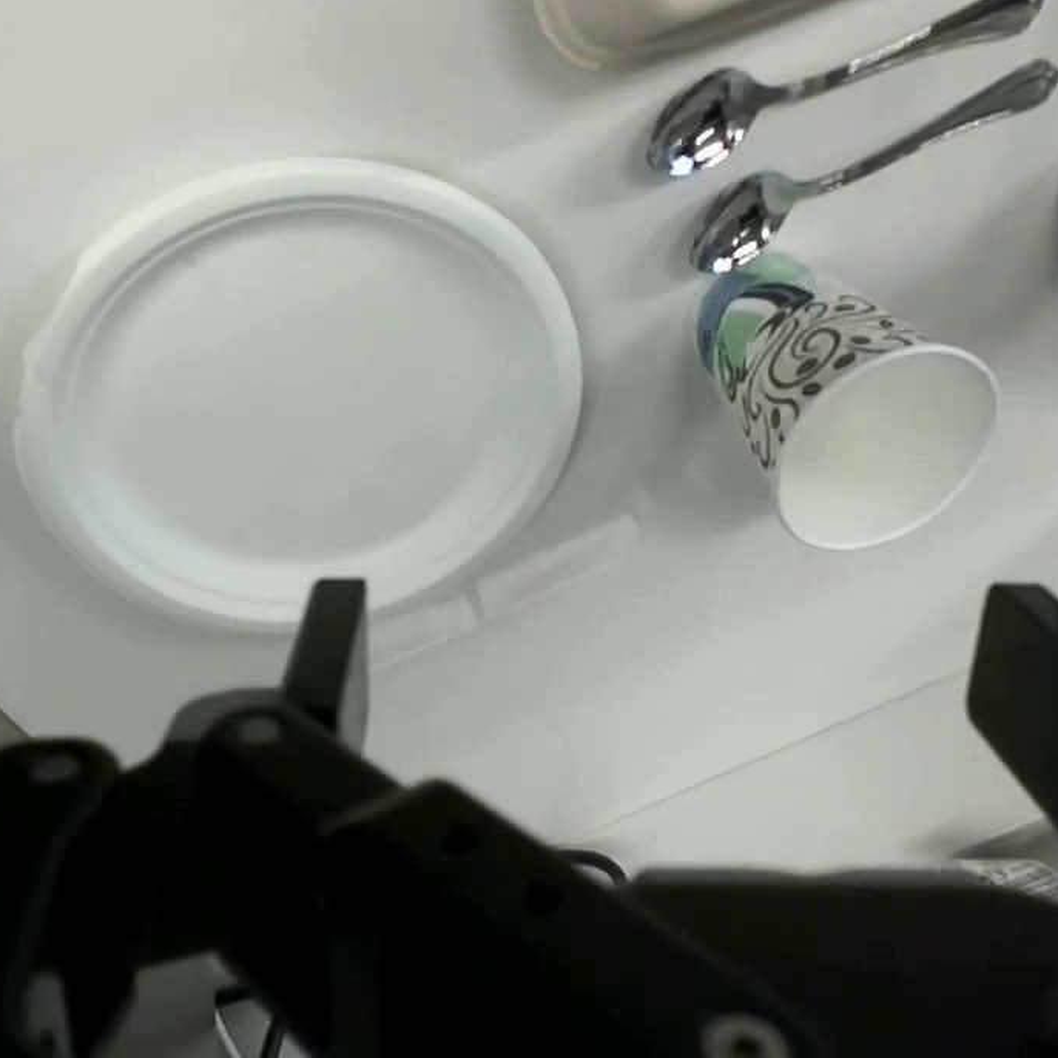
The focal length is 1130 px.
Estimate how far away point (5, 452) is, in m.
0.450
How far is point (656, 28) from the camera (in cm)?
34.2
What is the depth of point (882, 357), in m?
0.384
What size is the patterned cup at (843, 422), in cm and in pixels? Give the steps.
True size ≈ 11.7 cm
Opposite edges: (698, 343), (960, 487)
Apparent size = √((960 - 698)² + (487 - 343)²) = 299 px
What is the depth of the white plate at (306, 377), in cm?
45.4
